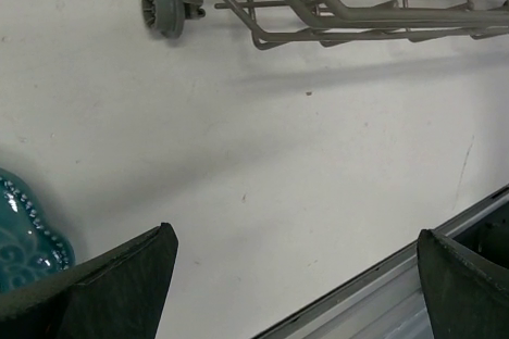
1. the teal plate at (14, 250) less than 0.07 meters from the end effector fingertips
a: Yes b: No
b
